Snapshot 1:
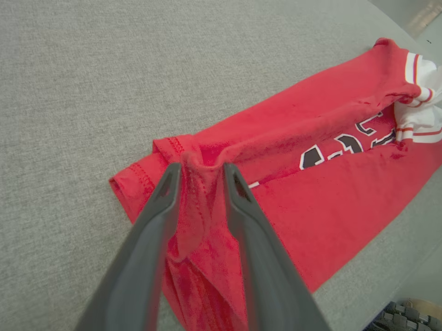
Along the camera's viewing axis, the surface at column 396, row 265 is twenty-two centimetres out.
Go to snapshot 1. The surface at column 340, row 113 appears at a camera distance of twenty centimetres.
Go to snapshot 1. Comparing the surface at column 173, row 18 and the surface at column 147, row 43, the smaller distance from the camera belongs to the surface at column 147, row 43.
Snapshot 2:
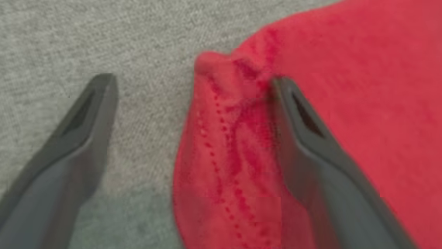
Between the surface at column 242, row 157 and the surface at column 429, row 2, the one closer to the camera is the surface at column 242, row 157.
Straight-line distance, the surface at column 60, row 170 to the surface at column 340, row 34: nine centimetres.
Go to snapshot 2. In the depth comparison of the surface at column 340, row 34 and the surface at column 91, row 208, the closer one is the surface at column 91, row 208.
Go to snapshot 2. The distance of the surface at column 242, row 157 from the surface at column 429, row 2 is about nine centimetres.
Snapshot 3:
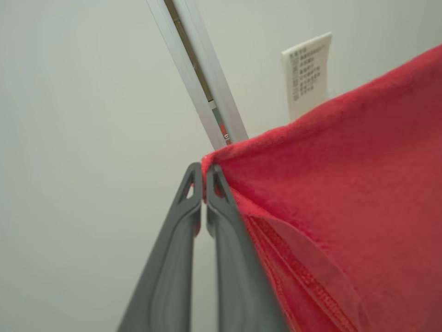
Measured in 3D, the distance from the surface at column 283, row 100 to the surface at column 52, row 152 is forty-eight centimetres.
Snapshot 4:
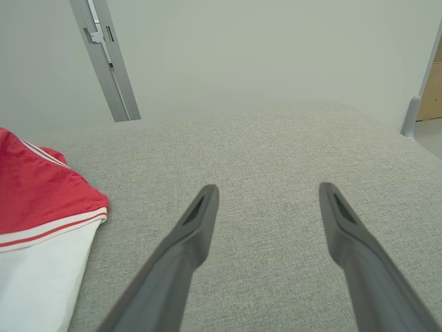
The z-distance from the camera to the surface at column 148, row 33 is sixty-nine centimetres.
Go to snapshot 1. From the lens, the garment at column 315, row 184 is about twenty centimetres away.
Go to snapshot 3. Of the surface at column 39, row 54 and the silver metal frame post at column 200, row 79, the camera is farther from the silver metal frame post at column 200, row 79.
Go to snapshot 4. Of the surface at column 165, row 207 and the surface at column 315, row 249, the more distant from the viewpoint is the surface at column 165, row 207.
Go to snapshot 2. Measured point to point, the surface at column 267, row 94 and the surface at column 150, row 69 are three centimetres apart.
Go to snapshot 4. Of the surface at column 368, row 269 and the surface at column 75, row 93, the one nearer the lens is the surface at column 368, row 269.
